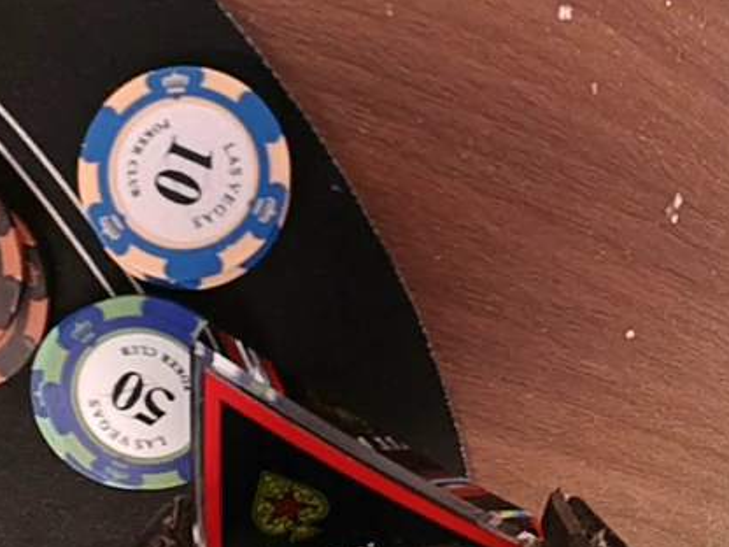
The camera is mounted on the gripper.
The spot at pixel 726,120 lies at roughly 14.5 cm from the camera.
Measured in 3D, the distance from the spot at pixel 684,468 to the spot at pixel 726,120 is 10.3 cm.
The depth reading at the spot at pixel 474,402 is 13.4 cm.
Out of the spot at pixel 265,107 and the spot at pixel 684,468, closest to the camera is the spot at pixel 265,107.
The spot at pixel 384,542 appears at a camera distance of 8.8 cm.
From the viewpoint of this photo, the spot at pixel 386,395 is 12.6 cm away.
